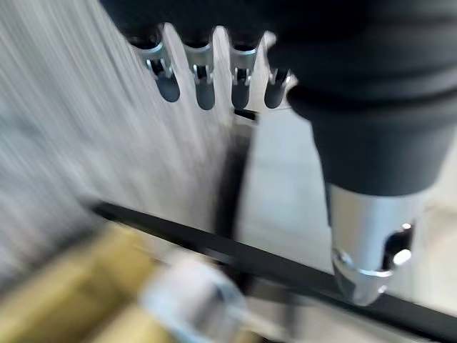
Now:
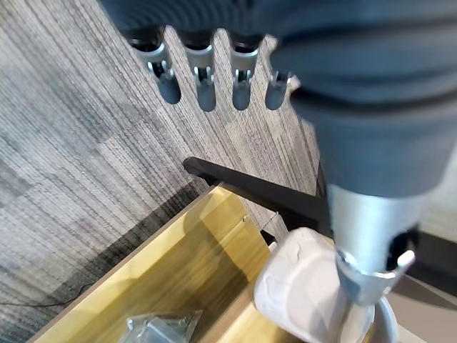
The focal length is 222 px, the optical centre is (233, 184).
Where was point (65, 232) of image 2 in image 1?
out of view
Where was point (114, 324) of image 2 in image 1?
out of view
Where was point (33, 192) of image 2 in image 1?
out of view
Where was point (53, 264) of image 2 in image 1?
out of view
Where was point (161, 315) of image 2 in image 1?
out of view
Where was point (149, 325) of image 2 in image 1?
out of view
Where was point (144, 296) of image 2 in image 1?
out of view
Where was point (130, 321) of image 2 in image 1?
out of view
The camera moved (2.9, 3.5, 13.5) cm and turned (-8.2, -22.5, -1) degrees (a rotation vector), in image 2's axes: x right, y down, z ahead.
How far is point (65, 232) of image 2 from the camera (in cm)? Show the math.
In image 1: out of view, so can't triangulate
Estimated depth ~ 35.1 cm
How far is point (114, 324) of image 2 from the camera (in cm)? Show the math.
In image 1: out of view, so can't triangulate
Estimated depth ~ 31.1 cm
